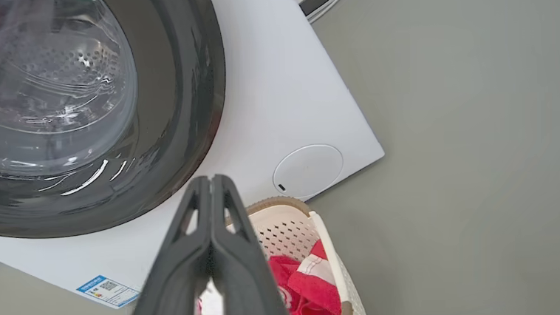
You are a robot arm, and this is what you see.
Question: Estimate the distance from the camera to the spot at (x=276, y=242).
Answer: Approximately 503 mm.

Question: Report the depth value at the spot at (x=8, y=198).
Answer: About 436 mm.

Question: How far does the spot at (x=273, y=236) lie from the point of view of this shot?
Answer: The depth is 501 mm.

